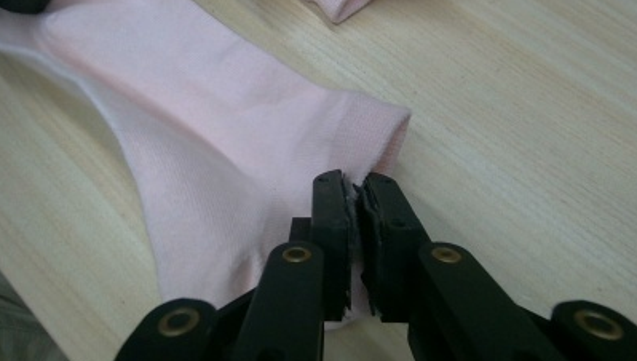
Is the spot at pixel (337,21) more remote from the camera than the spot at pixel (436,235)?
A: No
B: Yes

B: Yes

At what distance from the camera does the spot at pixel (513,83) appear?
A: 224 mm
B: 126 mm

B: 126 mm

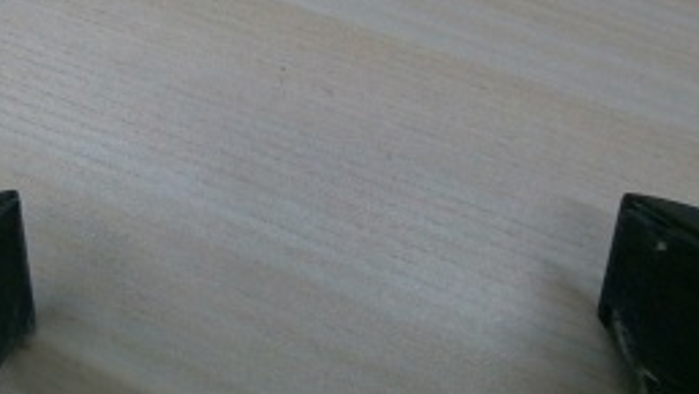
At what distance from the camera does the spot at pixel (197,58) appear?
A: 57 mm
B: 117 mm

B: 117 mm

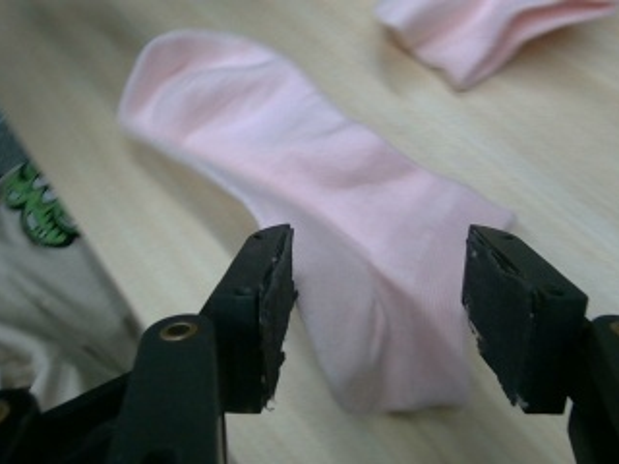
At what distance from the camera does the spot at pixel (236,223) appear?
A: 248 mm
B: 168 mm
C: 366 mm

B: 168 mm

